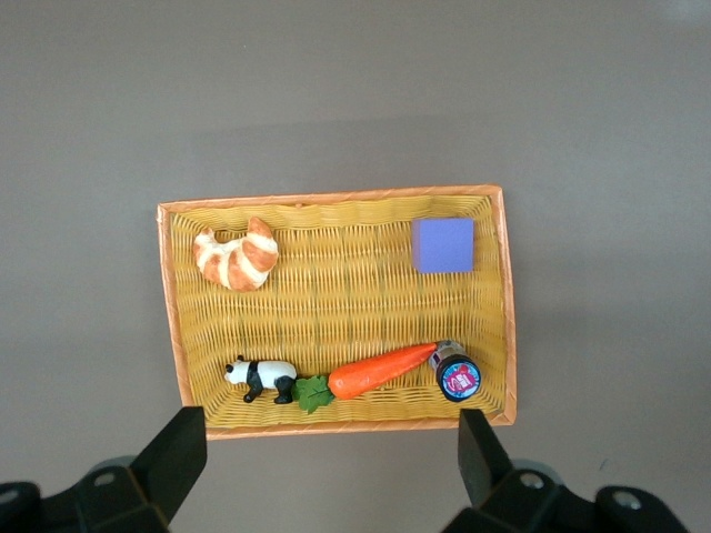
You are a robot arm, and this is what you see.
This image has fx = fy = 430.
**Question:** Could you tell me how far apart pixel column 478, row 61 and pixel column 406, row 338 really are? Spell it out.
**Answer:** thirty-six centimetres

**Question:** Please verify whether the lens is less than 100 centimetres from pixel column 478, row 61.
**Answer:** yep

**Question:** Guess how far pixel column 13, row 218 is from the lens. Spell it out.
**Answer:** fifty-five centimetres

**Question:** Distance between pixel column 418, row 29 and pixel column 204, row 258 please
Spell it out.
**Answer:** thirty-eight centimetres

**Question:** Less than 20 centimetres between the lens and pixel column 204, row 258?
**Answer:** nope

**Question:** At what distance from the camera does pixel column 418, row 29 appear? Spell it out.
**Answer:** fifty-three centimetres

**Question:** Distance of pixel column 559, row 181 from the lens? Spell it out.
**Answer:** fifty-five centimetres

